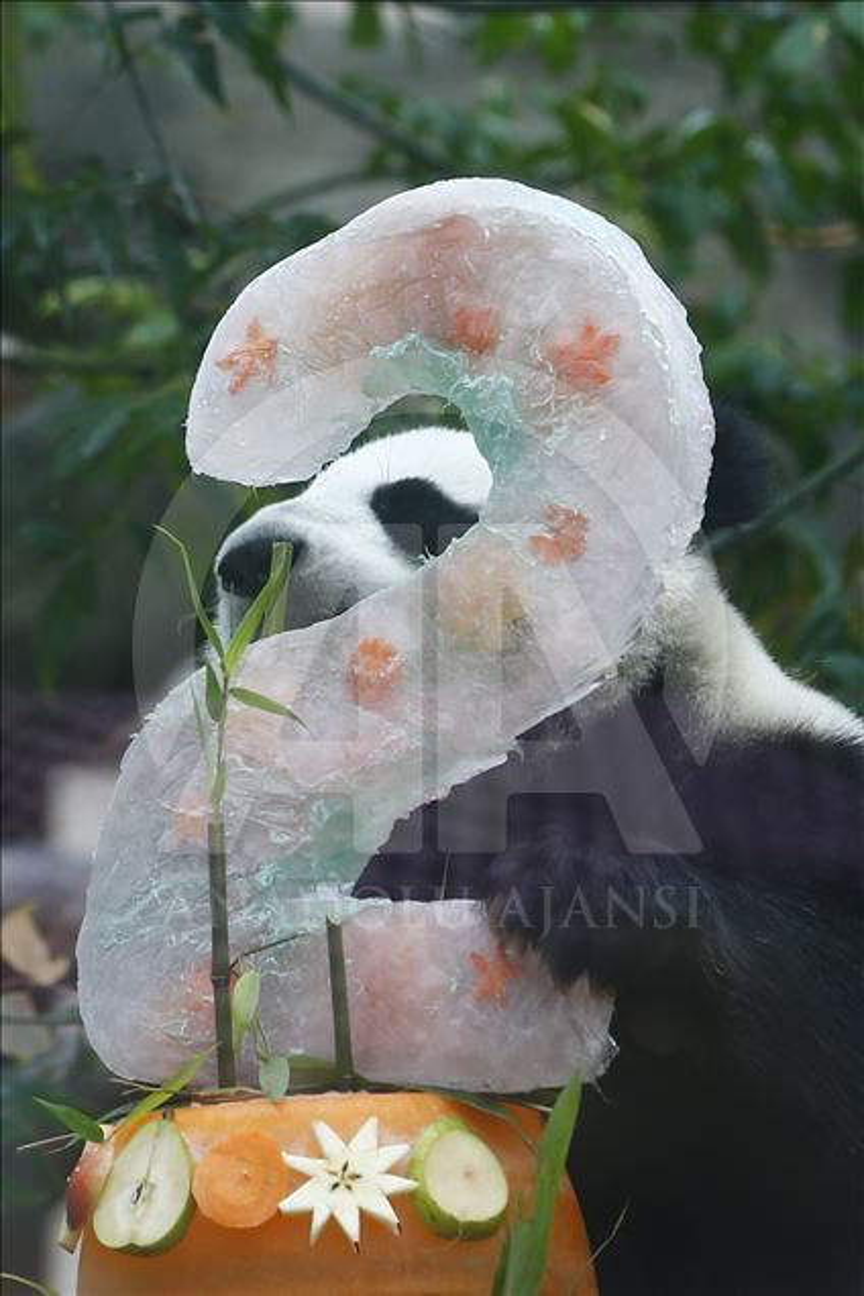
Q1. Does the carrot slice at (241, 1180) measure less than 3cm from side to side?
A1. No.

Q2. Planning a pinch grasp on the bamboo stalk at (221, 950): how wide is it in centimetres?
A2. 1

